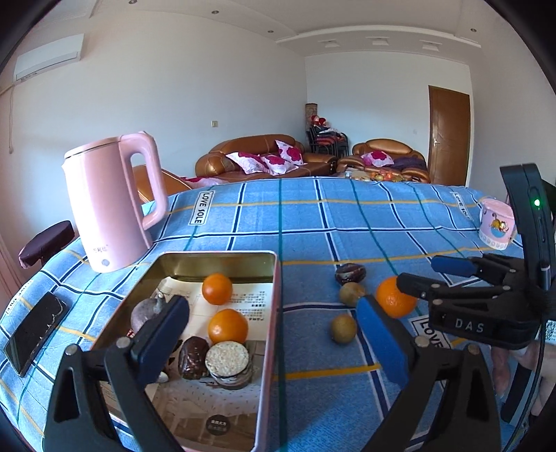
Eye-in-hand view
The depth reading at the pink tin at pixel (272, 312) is 15.9 cm.
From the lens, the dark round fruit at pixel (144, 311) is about 15.7 cm away.
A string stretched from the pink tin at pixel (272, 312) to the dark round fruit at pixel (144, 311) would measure 11.5 cm.
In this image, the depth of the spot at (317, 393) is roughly 12.9 cm.
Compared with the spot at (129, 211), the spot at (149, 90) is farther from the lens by 130.7 cm.
